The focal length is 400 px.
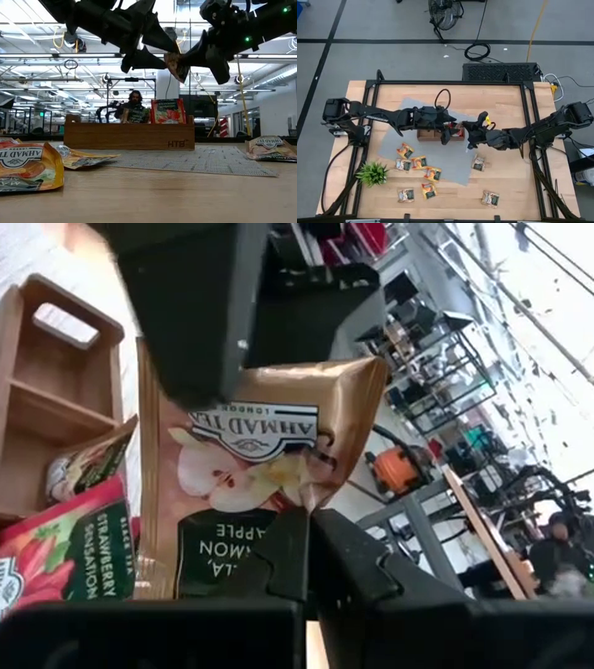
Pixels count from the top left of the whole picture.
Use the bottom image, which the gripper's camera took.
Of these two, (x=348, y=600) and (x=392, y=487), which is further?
(x=392, y=487)

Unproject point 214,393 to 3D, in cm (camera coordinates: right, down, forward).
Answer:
(-1.6, -1.0, 7.5)

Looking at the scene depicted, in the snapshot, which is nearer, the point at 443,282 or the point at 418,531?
the point at 418,531

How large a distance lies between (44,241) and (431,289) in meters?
5.443

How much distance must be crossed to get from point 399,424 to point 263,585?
5.196 meters

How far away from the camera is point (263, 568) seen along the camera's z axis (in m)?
0.067

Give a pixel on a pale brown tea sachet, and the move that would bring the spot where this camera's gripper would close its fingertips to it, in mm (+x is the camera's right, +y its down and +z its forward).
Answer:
[255,458], offset (-14, -16, -5)

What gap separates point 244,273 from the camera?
7.6cm

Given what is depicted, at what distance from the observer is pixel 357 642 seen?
6.7 cm

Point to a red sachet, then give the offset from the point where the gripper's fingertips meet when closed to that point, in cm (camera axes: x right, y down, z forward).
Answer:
[56,558], offset (-10.1, 2.6, 4.5)

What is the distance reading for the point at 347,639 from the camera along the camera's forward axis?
72 mm

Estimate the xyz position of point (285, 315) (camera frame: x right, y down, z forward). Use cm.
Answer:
(-0.5, -4.9, 14.9)

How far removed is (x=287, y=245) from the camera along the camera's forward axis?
0.462ft

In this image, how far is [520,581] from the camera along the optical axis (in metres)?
2.135

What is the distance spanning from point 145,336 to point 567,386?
16.303ft

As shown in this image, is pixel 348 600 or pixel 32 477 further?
pixel 32 477

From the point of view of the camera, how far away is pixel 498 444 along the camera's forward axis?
4.514 m

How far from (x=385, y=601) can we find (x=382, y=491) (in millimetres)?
4108

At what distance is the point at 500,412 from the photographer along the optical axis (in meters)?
4.688
